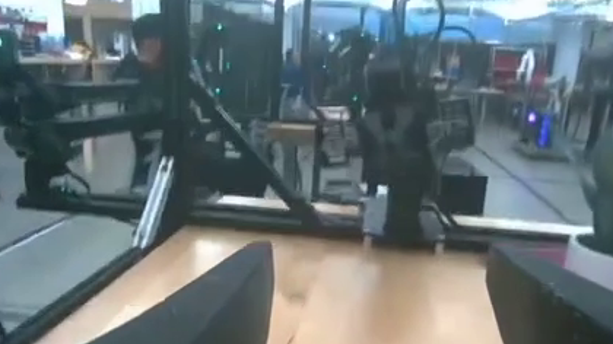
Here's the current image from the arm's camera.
I need to know which of the surface at (345, 260) and the surface at (553, 92) is farther from the camera.
the surface at (553, 92)
Guess how far the surface at (355, 286) is from the lens. Give it in inches.
22.7 in
Work out how far the surface at (292, 279) is from the camera's viewpoint. Give it in inches.
23.2 in
Estimate depth: the surface at (581, 330). Give it in inches.
2.7 in
From where this photo was taken, how far away is the surface at (266, 107)? Give it in inches.
97.0 in
Estimate the true distance between the surface at (266, 107) and the surface at (523, 129). Give it in inches.
112.9 in
What's the range from the camera to the surface at (523, 129)? Give it in inches.
169.1 in
